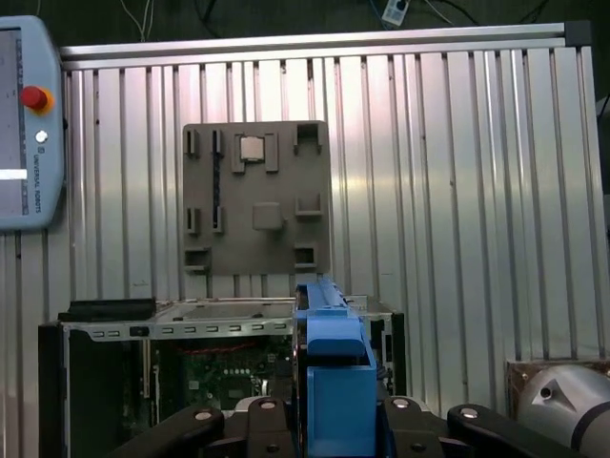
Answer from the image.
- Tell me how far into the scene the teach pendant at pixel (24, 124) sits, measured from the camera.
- 0.519 metres
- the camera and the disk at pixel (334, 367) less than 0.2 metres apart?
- yes
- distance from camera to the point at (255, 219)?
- 0.400 metres
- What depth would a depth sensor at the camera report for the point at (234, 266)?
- 0.535 metres
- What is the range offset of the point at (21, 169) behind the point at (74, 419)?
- 0.139 metres
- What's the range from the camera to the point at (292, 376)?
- 0.135 metres
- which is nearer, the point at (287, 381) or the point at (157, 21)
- the point at (287, 381)
